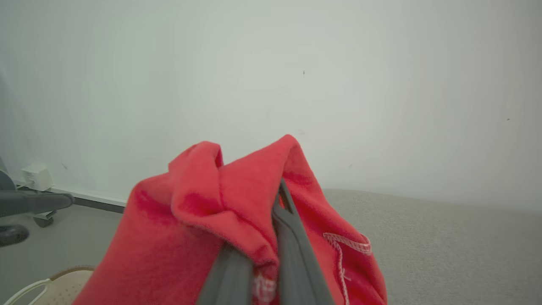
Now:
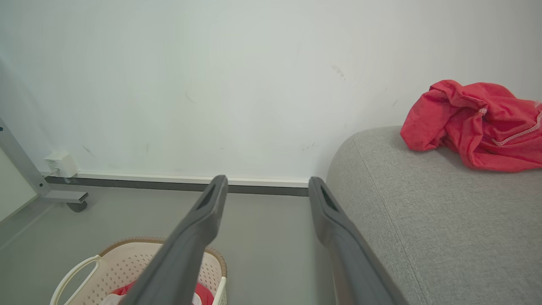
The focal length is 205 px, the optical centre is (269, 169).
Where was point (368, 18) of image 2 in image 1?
[327, 95]
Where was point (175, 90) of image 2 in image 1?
[156, 128]
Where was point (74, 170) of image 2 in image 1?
[49, 184]
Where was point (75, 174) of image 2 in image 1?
[48, 188]
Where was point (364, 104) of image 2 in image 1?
[323, 163]
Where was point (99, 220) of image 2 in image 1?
[61, 238]
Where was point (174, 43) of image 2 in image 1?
[161, 90]
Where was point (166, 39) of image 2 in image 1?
[155, 85]
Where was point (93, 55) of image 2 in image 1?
[87, 87]
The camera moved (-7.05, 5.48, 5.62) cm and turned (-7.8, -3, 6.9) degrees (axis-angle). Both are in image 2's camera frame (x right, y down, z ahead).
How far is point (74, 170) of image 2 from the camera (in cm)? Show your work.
Same point in image 1: (49, 184)
Lens distortion: too large to triangulate
Estimated depth: about 82.9 cm
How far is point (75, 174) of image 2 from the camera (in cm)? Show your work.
Same point in image 1: (48, 188)
Lens distortion: too large to triangulate
Estimated depth: about 83.5 cm
